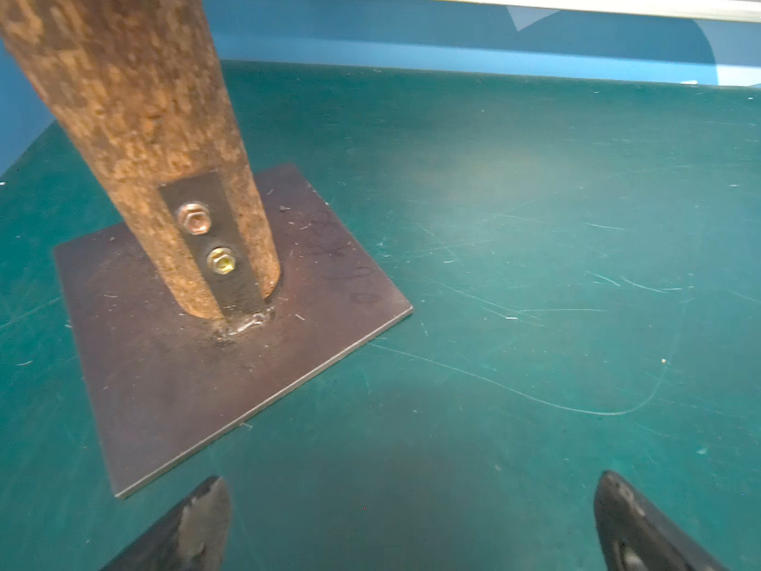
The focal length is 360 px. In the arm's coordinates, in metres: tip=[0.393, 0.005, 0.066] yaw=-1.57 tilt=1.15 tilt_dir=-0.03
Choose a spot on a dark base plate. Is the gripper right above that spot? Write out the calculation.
Dark base plate: pixel (177, 384)
Spot straight below the gripper: (401, 516)
Gap right in the image ~ -0.098 m
Gap up in the image ~ 0.045 m
Image right, in the arm's axes = (cos(yaw), sin(yaw)) = (cos(-1.57), sin(-1.57)) = (0.001, -1.000)
Image up, in the arm's axes = (-sin(yaw), cos(yaw)) = (1.000, 0.001)
Move = gap right * image right + gap up * image up = -0.098 * (0.001, -1.000) + 0.045 * (1.000, 0.001) = (0.045, 0.098) m
New position = tip + move = (0.393, 0.005) + (0.045, 0.098) = (0.438, 0.103) m
Distance to move = sqrt(0.045**2 + 0.098**2) = 0.108 m
Lined up (within 0.02 m)? 0.108 >= 0.02, so no
